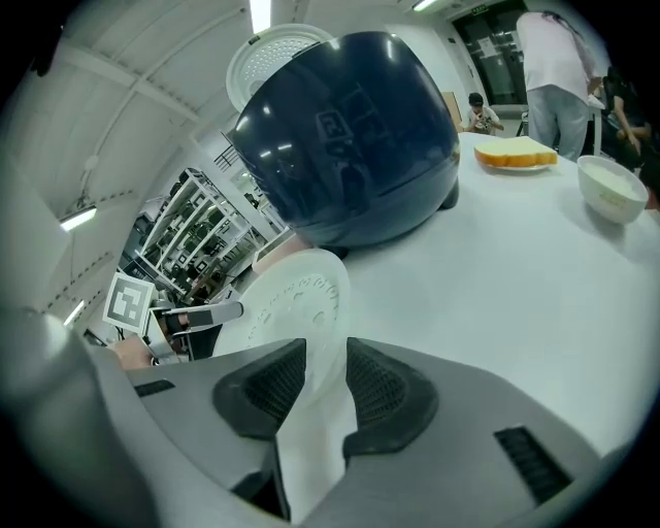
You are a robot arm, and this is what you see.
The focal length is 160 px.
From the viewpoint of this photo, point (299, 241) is 29.8 centimeters away.
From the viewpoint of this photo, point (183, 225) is 206.5 centimeters away.
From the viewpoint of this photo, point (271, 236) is 291.9 centimeters away.
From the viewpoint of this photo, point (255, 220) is 270.7 centimeters away.
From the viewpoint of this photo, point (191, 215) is 204.0 centimeters away.
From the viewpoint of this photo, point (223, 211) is 211.1 centimeters away.
